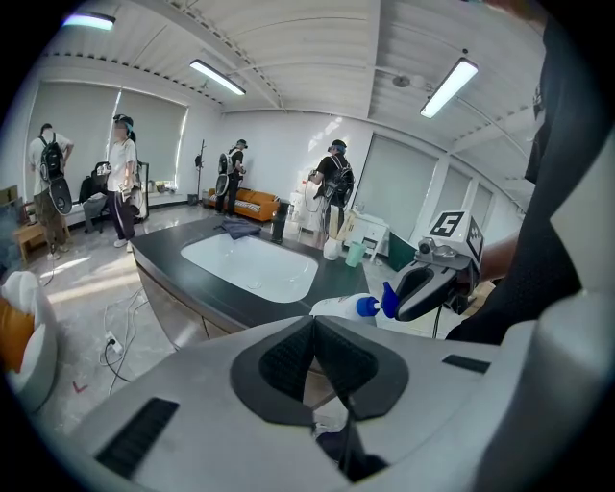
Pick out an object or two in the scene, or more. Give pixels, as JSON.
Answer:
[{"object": "big shaded windows", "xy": [153, 131]}]

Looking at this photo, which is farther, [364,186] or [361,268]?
[364,186]

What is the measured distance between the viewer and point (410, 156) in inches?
99.03

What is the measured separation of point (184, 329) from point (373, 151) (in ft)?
12.349

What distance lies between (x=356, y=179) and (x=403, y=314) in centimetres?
327.6

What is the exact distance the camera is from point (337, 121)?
2.587 m

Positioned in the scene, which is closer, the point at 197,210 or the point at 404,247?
the point at 404,247

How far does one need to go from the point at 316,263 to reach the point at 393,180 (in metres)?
3.248

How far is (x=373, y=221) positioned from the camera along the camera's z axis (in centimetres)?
260.6

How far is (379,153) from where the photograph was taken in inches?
105.42

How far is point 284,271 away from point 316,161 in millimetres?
3116

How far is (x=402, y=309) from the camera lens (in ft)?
0.513

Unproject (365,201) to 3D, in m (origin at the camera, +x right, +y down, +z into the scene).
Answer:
(1.242, -0.987, 3.058)

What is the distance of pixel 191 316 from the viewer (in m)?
0.303

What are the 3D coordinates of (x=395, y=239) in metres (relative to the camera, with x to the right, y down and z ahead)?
(1.692, -0.111, 2.641)

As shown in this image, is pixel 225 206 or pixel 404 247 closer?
pixel 404 247

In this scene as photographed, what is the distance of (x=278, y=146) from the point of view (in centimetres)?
302.1

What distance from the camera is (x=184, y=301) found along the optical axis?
0.275 meters
